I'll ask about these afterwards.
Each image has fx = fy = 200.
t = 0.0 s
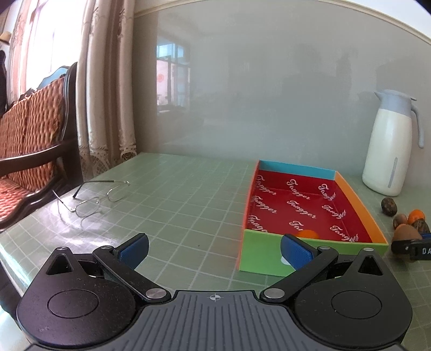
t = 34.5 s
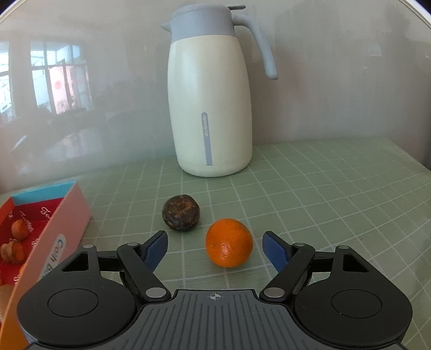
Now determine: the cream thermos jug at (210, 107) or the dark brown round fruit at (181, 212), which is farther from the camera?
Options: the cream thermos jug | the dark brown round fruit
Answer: the cream thermos jug
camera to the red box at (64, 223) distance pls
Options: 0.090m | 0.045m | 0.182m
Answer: 0.182m
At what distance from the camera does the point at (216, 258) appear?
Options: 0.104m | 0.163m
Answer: 0.163m
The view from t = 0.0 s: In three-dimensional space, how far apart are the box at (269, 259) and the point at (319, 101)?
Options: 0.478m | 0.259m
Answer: 0.478m
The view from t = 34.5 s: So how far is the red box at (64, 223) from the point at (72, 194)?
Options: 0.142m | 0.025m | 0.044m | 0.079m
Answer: 0.044m
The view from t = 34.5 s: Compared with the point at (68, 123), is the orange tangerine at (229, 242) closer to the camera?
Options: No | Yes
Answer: Yes
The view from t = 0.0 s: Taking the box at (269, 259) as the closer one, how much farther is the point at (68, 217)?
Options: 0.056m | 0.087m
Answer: 0.087m
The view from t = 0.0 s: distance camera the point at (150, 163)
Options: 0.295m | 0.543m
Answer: 0.543m
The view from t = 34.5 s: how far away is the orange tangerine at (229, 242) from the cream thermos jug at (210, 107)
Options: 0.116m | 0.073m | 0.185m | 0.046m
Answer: 0.185m
